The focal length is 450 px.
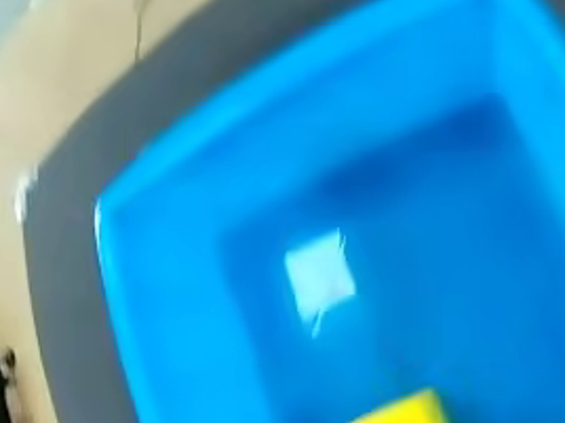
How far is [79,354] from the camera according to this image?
0.271 m

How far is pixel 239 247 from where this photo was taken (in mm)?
216

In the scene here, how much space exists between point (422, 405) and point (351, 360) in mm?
49

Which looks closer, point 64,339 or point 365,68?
point 365,68

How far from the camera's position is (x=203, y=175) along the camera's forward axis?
0.569 ft

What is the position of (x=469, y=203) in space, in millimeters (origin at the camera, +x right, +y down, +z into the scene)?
(73, -6, 168)

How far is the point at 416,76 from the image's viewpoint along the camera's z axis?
6.00 inches

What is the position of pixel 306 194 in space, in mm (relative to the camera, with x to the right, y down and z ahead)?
(11, -8, 204)

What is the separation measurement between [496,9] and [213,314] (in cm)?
16.6

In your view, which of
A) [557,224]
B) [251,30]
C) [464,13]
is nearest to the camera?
[464,13]

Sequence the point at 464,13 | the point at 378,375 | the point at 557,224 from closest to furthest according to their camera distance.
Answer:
1. the point at 464,13
2. the point at 557,224
3. the point at 378,375

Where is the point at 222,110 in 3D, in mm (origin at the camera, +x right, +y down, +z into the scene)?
(-21, -35, 150)

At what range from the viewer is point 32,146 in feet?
5.340

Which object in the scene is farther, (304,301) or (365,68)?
(304,301)

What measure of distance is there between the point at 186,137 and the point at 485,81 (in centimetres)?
11.6

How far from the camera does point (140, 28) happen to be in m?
1.572

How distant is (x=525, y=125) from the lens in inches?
6.02

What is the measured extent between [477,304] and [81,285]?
0.247 metres

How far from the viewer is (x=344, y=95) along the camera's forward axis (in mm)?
154

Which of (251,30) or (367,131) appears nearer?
(367,131)

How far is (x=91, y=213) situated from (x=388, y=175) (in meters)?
0.202

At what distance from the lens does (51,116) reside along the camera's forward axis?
1609mm

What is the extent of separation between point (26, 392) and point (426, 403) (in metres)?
1.996
